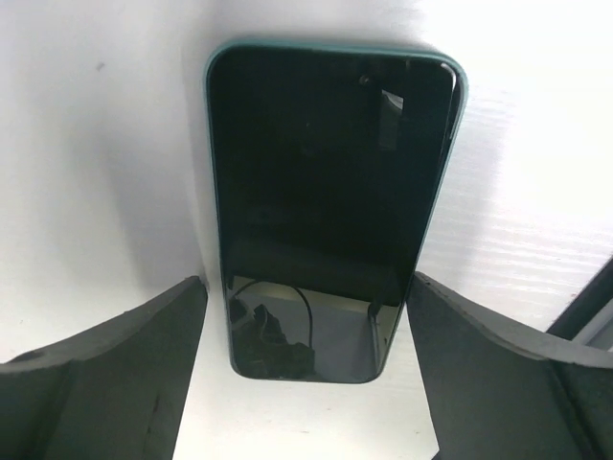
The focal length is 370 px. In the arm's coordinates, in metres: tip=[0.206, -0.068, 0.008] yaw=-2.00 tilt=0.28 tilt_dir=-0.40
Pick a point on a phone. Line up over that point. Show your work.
Phone: pixel (332, 136)
Going straight down, the gripper lands at: (304, 279)
Offset right in the picture ≈ 0.009 m
Offset up in the picture ≈ 0.061 m
Picture right, in the arm's axes = (cos(yaw), sin(yaw)) = (cos(-2.00), sin(-2.00)) = (-0.416, -0.909)
Picture up, in the arm's axes = (-sin(yaw), cos(yaw)) = (0.909, -0.416)
Move = offset right × picture right + offset up × picture up = 0.009 × (-0.416, -0.909) + 0.061 × (0.909, -0.416) = (0.052, -0.034) m
Target = tip + move = (0.206, -0.068) + (0.052, -0.034) = (0.258, -0.102) m
Distance to move = √(0.052² + (-0.034)²) = 0.062 m
Already lined up (within 0.02 m)? 0.062 ≥ 0.02, so no
